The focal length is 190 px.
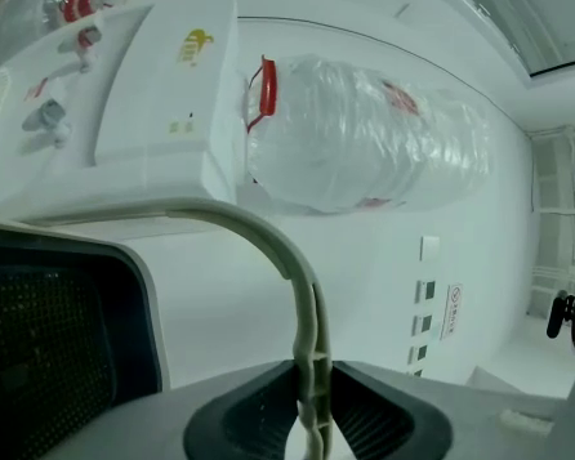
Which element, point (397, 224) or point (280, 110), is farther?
point (397, 224)

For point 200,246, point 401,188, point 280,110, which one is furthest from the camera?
point 200,246

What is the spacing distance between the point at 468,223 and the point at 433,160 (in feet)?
2.14

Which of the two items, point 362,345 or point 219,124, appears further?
point 362,345

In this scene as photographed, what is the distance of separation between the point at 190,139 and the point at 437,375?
119.5 cm

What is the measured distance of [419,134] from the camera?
0.25 m

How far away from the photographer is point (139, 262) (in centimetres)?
39.6

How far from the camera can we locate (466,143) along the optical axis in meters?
0.27

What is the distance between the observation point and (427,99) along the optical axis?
25.8 cm

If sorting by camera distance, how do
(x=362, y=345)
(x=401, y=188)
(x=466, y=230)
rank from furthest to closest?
(x=466, y=230), (x=362, y=345), (x=401, y=188)

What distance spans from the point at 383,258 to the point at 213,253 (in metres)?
0.47

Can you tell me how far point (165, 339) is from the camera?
0.40 meters

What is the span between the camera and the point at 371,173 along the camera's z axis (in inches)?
10.68

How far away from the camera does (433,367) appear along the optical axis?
0.60 m

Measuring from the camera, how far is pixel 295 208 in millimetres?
478

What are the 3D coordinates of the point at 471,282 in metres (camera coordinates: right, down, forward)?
(0.847, 0.215, 0.647)

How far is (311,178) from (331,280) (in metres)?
0.31

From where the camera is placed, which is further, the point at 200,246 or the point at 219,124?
the point at 200,246

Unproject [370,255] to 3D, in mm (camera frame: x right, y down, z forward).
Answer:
(239, 70, 524)

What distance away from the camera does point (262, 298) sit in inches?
17.92

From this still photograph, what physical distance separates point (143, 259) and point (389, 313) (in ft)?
2.33

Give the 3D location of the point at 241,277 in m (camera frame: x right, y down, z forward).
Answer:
(-0.109, 0.110, 0.447)

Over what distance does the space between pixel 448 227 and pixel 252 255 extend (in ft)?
2.34
